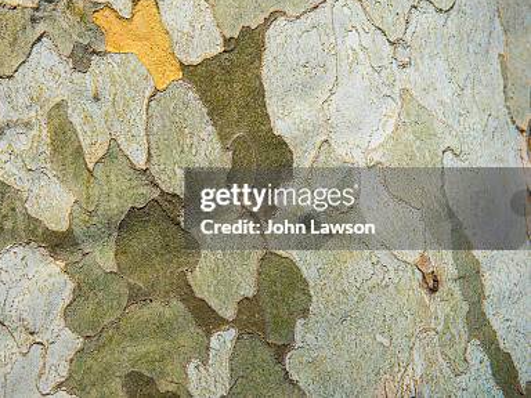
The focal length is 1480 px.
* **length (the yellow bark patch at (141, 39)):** 55 mm
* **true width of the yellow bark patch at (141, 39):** 27 mm
